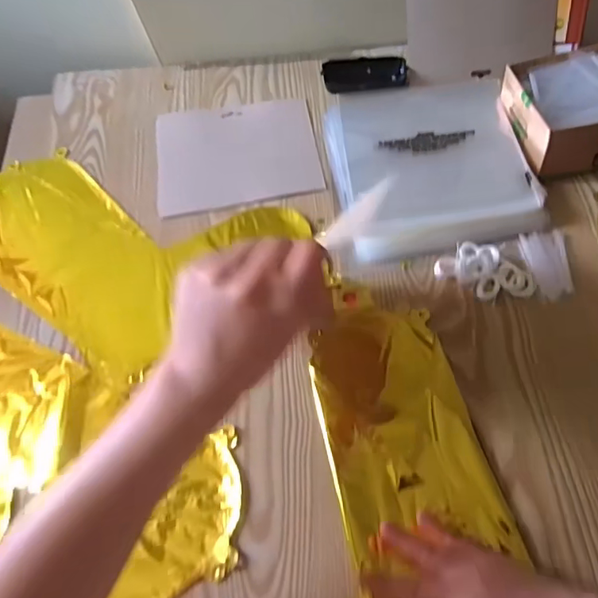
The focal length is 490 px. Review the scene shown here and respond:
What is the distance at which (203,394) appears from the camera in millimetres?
292

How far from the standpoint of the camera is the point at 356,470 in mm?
420

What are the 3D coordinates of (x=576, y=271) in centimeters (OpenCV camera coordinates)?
(29.6, -3.0, 47.9)

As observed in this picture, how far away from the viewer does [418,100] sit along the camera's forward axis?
2.033 ft

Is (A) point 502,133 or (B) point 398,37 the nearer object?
(A) point 502,133

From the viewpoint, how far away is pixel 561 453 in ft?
1.278

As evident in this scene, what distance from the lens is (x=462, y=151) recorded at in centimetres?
55.9

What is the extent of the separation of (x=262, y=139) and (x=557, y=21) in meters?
0.416

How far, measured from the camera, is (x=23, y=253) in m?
0.623

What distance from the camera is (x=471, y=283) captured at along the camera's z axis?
49.0cm

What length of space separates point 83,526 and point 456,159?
494 millimetres

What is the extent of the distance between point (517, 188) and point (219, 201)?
0.350m

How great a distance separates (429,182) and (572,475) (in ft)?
1.125

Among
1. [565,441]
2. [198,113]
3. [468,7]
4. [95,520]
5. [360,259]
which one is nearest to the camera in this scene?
[95,520]

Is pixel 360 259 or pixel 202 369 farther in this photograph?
pixel 360 259

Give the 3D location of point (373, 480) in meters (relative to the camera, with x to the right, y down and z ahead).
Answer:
(0.067, 0.161, 0.411)

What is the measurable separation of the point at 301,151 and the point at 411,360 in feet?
1.076

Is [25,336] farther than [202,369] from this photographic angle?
Yes

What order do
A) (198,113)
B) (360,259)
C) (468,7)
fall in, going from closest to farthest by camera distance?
1. (360,259)
2. (468,7)
3. (198,113)

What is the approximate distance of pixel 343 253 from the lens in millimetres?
540

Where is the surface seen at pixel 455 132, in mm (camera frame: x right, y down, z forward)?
(192, -198, 583)

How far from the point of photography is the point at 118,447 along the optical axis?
28.3 cm

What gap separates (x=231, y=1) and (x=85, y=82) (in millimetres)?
234
